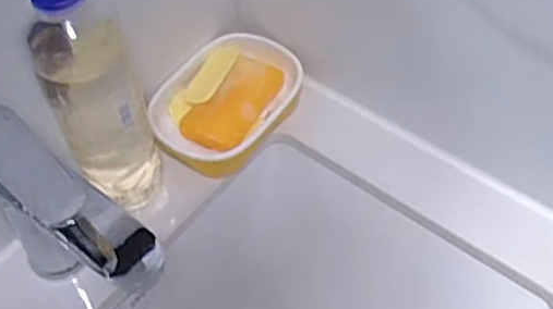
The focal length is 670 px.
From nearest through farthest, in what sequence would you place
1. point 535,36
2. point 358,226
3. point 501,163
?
point 535,36, point 501,163, point 358,226

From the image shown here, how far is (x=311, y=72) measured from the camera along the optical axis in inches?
24.83

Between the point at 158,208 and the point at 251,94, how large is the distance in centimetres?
13.1

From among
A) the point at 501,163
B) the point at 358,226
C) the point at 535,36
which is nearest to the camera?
the point at 535,36

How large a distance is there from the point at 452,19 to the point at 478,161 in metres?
0.143

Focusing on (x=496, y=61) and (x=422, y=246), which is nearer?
(x=496, y=61)

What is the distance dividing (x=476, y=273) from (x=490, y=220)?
5.1 cm

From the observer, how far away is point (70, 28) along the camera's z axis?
0.417m

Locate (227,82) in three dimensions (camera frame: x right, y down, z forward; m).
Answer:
(-0.044, -0.065, 0.601)

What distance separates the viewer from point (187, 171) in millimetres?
588

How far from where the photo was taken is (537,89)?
48.2cm

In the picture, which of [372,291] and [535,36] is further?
[372,291]

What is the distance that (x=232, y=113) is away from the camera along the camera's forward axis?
584 mm

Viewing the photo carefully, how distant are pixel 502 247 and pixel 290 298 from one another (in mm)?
200

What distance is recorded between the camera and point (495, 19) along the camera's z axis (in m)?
0.460

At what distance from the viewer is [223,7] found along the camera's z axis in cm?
61.4

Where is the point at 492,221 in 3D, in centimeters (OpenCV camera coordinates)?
(19.0, 5.9, 59.3)

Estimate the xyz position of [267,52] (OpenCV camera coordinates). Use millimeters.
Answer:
(-8, -95, 627)

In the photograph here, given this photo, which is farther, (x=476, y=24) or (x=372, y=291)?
(x=372, y=291)

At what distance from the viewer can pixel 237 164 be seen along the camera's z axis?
1.939 feet

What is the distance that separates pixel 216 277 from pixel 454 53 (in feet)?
1.006

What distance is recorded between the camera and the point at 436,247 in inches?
23.38

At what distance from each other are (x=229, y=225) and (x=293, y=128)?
11.2 cm
